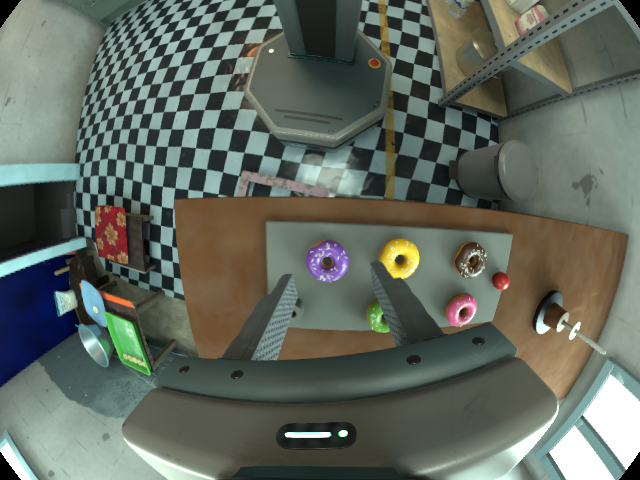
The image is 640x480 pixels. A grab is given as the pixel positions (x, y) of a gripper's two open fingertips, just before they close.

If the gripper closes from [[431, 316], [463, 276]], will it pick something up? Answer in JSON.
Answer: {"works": false, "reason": "slips"}

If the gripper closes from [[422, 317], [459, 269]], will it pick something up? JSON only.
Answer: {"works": false, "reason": "misses"}

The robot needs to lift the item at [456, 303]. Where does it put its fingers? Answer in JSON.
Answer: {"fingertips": [[441, 324], [474, 288]]}

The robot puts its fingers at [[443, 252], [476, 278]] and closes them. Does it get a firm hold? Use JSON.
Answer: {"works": true}

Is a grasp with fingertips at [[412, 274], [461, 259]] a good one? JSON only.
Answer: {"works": false, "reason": "finger_hits_object"}

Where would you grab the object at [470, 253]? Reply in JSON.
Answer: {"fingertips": [[454, 281], [477, 234]]}

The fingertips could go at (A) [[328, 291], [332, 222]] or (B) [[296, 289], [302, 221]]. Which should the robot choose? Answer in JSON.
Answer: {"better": "A", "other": "slips"}

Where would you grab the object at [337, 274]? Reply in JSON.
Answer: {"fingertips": [[297, 256], [357, 259]]}

